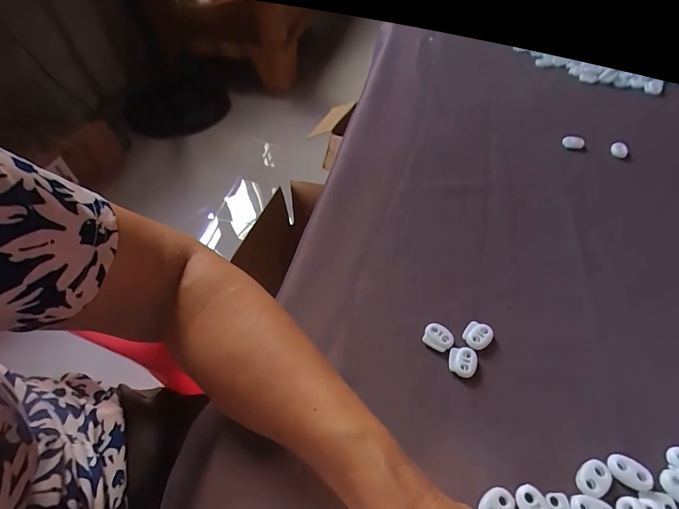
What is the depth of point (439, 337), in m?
0.277
